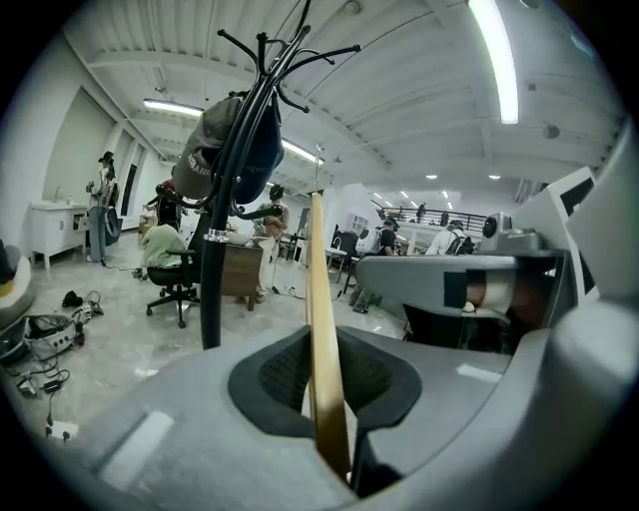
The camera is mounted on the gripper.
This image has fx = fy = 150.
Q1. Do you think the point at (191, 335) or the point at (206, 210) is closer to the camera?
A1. The point at (191, 335)

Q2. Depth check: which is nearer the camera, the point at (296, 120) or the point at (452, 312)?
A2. The point at (452, 312)

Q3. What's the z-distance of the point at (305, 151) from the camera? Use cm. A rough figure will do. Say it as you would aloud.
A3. Two hundred sixty-three centimetres

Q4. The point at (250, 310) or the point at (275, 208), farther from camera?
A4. The point at (250, 310)

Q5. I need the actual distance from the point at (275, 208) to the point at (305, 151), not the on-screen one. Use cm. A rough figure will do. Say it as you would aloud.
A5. Three hundred ten centimetres

